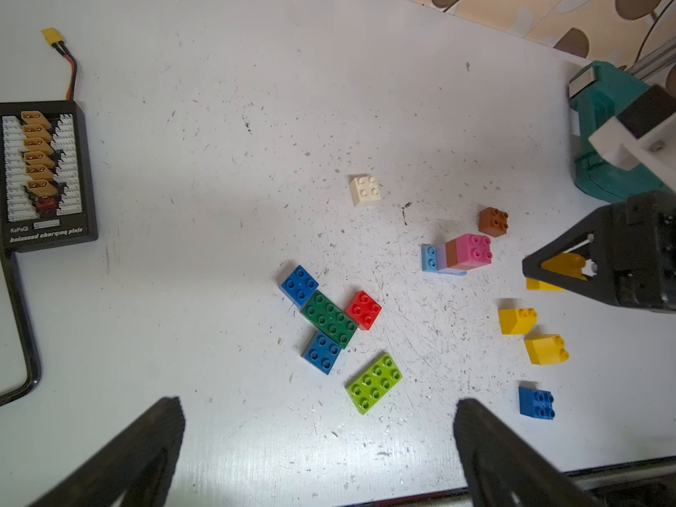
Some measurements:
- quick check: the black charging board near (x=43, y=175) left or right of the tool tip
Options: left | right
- left
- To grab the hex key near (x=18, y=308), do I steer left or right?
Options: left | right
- left
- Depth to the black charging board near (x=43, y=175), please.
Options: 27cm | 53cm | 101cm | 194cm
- 27cm
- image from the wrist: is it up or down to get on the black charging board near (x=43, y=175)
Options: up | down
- up
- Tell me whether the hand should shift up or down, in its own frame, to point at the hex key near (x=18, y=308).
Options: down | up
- down
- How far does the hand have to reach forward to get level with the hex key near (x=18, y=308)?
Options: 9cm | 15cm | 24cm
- 15cm
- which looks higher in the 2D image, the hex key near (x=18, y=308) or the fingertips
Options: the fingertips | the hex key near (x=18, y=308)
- the hex key near (x=18, y=308)
